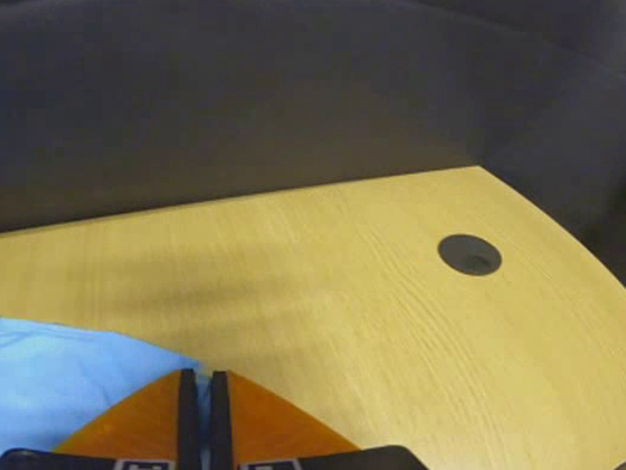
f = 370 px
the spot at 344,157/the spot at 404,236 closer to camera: spot at 404,236
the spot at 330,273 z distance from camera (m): 0.260
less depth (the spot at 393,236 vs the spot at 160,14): spot at 160,14
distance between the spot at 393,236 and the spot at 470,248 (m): 0.081
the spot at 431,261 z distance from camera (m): 0.282
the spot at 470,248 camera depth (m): 0.307
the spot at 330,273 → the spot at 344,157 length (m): 0.151
